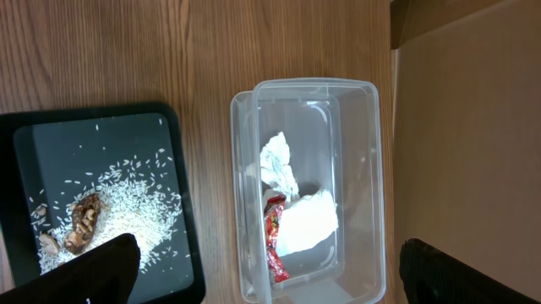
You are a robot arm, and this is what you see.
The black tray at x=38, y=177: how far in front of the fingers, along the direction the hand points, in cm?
19.7 cm
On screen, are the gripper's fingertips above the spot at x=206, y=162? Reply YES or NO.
NO
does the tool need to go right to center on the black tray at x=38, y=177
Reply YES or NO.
NO
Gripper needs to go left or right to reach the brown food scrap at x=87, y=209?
Left
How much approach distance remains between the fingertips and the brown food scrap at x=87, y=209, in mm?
186 mm
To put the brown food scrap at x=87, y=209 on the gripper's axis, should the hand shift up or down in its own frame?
Down
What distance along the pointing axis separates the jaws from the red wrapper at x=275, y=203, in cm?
23.7 cm
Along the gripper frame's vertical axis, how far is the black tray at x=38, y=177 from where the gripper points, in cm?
Down by 9.2 cm
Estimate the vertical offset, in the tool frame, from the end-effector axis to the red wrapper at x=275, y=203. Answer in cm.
Down by 15.5 cm
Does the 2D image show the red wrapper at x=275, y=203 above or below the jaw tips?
Above
